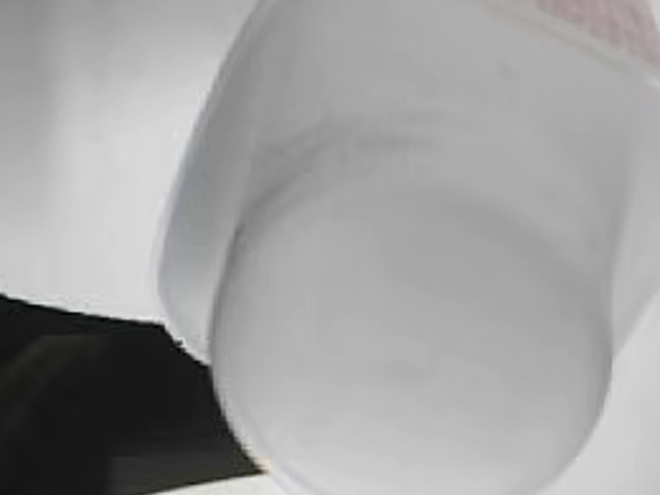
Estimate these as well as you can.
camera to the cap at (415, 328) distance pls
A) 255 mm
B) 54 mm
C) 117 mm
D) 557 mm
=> C
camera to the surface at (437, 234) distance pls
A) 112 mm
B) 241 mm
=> A
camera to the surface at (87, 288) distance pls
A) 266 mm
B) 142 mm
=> A
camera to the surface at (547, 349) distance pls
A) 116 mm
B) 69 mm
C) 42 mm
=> A
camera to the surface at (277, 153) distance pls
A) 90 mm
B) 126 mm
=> B
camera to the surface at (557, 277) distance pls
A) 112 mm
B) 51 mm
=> A
